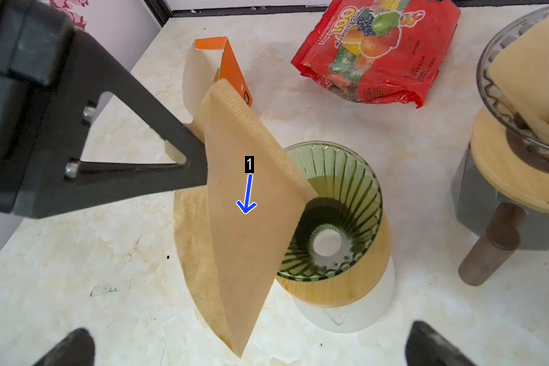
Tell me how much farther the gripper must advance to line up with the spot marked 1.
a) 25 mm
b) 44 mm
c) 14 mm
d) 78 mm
d
